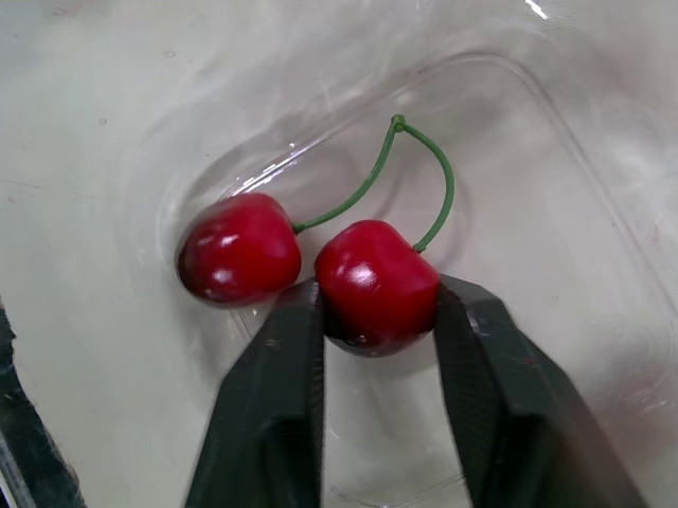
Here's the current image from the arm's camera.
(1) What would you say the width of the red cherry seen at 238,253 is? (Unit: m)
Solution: I'd put it at 0.029 meters.
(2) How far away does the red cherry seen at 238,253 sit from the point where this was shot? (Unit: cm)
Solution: I'd say 9.4 centimeters.
